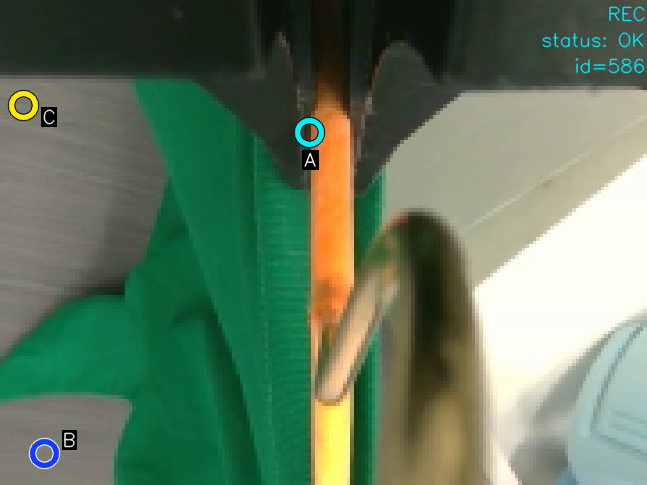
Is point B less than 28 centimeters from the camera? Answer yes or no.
No.
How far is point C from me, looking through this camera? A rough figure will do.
The depth is 46 centimeters.
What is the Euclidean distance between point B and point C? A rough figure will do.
34 centimeters or so.
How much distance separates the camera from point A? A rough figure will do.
Somewhere near 11 centimeters.
